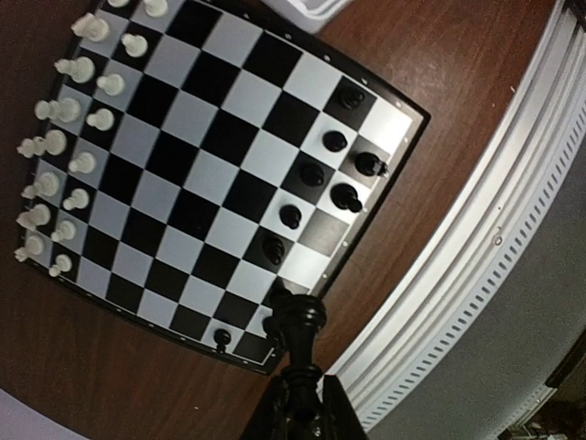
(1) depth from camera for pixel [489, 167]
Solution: ~255 mm
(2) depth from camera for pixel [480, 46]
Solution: ~215 mm
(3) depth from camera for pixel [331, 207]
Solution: ~232 mm
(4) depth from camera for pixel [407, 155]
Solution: ~227 mm
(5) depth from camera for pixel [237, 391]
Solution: ~308 mm
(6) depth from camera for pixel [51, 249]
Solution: ~210 mm
